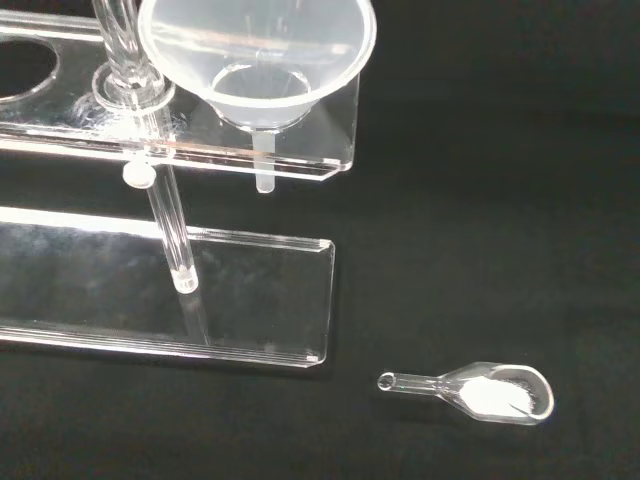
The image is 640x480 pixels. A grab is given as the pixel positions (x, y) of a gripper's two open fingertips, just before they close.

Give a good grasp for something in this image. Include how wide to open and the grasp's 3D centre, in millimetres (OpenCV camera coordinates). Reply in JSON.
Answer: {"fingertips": [[488, 424], [495, 355]], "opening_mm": 47, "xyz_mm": [107, 94, 389]}

